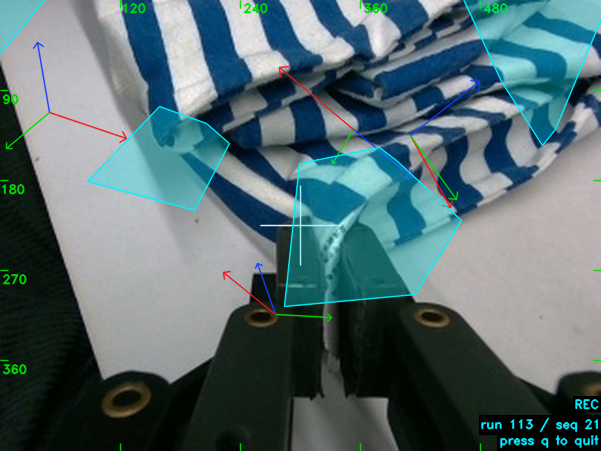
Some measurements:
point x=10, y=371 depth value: 165mm
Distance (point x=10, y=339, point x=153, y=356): 100mm
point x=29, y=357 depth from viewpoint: 168mm
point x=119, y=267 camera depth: 128mm
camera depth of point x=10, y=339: 171mm
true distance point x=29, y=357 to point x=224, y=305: 113mm
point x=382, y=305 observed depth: 70mm
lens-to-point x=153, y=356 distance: 116mm
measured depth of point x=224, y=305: 115mm
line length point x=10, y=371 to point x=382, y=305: 172mm
